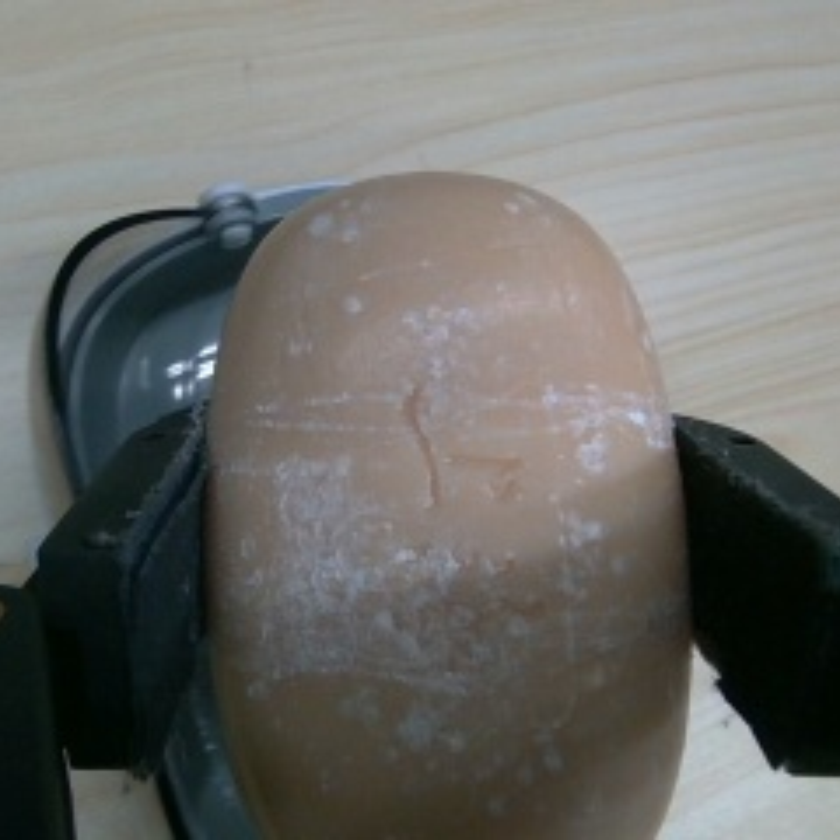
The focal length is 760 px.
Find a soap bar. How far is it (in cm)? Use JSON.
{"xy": [449, 617], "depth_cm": 7.4}
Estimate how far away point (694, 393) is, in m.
0.199
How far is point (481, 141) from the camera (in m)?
0.204
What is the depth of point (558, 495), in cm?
7.6
